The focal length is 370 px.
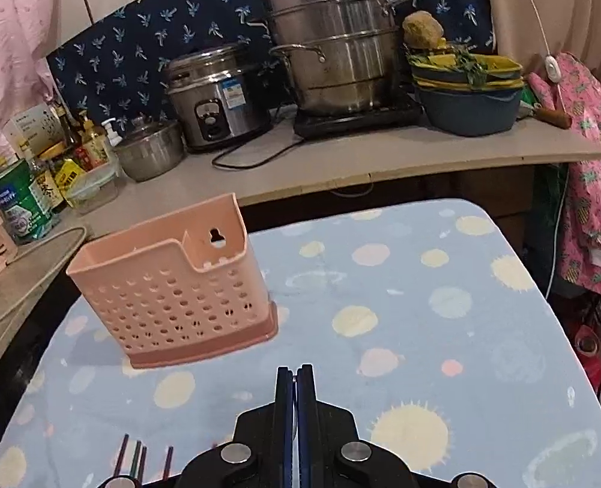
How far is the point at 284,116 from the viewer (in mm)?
1076

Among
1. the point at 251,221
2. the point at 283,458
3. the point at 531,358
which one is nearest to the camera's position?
the point at 283,458

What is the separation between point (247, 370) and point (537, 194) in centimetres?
77.6

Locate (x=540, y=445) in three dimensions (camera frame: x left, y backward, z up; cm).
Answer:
(-18.6, -21.0, -14.7)

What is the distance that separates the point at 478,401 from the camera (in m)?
0.261

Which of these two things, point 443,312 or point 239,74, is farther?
point 239,74

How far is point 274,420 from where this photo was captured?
3.50 inches

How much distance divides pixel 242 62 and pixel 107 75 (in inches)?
22.29

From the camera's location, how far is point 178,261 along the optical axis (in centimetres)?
32.4

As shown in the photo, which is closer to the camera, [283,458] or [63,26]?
[283,458]

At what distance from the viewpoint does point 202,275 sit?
0.336m

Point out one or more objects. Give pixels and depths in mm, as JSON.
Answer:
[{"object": "light blue blotch-patterned tablecloth worktop", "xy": [474, 335], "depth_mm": 319}]

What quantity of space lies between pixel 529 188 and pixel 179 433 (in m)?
0.811

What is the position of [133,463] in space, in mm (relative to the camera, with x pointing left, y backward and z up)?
(159, -281, -203)

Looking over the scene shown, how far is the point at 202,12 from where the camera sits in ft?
3.096

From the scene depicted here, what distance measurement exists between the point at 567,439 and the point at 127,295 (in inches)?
16.39

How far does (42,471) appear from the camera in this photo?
282 mm

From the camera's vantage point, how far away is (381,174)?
60.5 centimetres
